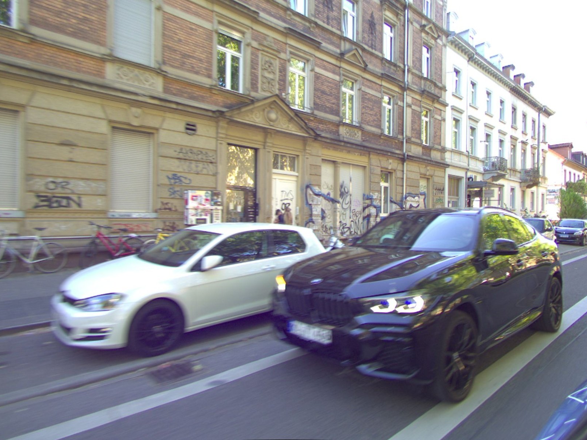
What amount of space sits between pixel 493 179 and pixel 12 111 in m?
29.6

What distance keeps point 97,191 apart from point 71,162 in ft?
2.95

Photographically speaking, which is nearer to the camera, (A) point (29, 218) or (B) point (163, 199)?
(A) point (29, 218)

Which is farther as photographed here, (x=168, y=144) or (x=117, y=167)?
(x=168, y=144)

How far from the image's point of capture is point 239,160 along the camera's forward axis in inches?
560

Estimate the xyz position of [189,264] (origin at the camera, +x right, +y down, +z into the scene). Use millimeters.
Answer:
(-1304, 536, 4563)

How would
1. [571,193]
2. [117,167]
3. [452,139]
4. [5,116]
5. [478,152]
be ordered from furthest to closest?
1. [571,193]
2. [478,152]
3. [452,139]
4. [117,167]
5. [5,116]

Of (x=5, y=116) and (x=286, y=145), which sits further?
(x=286, y=145)

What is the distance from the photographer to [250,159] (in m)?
13.7

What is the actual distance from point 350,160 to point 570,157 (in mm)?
39804

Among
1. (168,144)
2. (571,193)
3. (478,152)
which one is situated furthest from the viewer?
(571,193)

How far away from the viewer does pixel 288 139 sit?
13.9 metres

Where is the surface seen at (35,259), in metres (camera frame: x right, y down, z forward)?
(-5.81, 0.85, 8.10)

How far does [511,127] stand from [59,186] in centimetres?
3316

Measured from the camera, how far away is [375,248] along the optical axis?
13.4ft

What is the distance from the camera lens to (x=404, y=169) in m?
19.5

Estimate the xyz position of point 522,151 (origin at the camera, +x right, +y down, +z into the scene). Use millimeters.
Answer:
(20448, -5936, 32866)

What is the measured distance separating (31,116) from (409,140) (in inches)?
657

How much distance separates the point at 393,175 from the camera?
19.2 meters

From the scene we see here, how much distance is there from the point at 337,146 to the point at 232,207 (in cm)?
533

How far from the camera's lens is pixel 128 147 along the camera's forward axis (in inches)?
403

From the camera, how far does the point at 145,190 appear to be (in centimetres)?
1056

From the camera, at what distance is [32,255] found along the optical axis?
8079 mm
